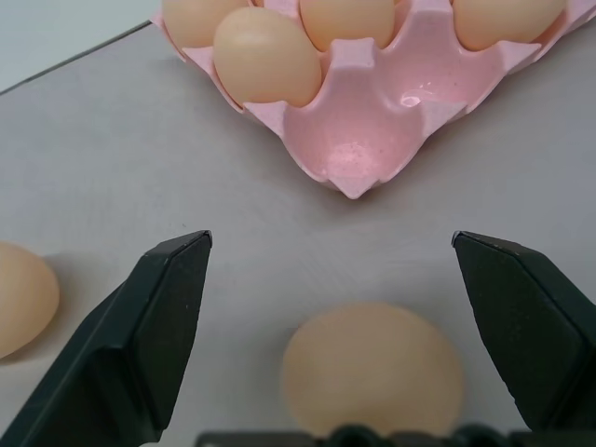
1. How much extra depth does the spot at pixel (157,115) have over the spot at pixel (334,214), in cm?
Compared with the spot at pixel (334,214), the spot at pixel (157,115) is farther from the lens by 3.4 centimetres.
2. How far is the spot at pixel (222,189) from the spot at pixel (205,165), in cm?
Straight-line distance, the spot at pixel (222,189) to the spot at pixel (205,165): 1.5 centimetres.
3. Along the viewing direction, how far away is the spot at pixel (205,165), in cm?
The depth of the spot at pixel (205,165) is 15.5 centimetres.
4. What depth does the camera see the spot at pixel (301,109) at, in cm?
The estimated depth of the spot at pixel (301,109) from the camera is 13.8 centimetres.
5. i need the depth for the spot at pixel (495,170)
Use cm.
Seen from the camera, the spot at pixel (495,170) lies at a depth of 14.3 centimetres.
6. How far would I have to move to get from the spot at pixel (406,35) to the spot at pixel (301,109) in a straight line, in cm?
Measured point to point, the spot at pixel (406,35) and the spot at pixel (301,109) are 5.6 centimetres apart.
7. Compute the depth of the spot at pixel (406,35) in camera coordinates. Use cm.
The range from the camera to the spot at pixel (406,35) is 14.8 centimetres.
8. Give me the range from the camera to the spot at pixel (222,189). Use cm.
The spot at pixel (222,189) has a depth from the camera of 14.9 centimetres.
